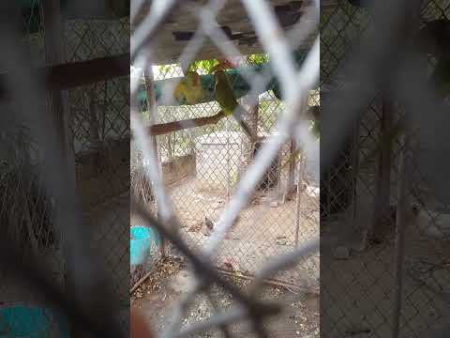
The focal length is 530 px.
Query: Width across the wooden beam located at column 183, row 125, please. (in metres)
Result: approx. 0.04 meters
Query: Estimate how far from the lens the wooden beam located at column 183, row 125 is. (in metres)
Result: approx. 2.70 meters
